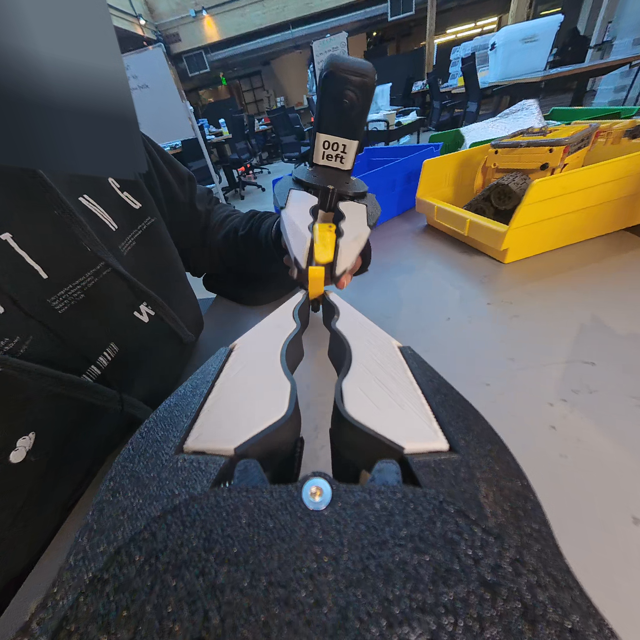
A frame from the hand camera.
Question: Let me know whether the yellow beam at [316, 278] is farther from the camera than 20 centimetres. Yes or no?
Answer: No.

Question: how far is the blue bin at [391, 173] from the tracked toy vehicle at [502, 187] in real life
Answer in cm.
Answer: 18.1 centimetres.

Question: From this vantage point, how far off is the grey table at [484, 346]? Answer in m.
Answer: 0.249 metres.

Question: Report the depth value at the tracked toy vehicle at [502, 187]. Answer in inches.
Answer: 14.5 inches.

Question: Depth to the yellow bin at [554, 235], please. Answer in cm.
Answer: 33.0 centimetres.

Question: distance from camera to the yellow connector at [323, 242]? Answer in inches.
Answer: 6.7 inches.

